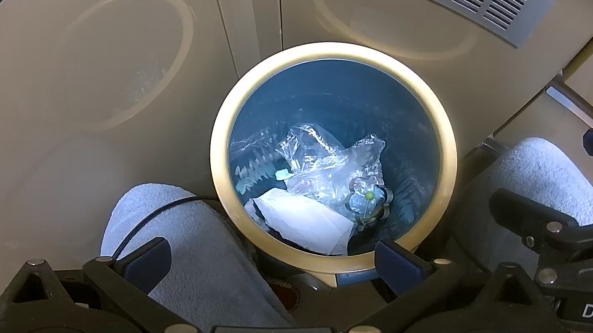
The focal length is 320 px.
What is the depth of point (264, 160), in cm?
49.5
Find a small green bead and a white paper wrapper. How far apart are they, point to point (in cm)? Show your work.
Small green bead: pixel (369, 196), depth ≈ 48.9 cm
White paper wrapper: pixel (299, 222), depth ≈ 45.8 cm
Offset in the image plane ≈ 12.1 cm
Depth offset = 48.9 − 45.8 = 3.1 cm
Straight-line distance = √(offset in the image plane² + depth offset²) = √(12.1² + 3.1²) = 12.5 cm
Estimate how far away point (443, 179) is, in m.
0.306
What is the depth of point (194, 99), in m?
0.404
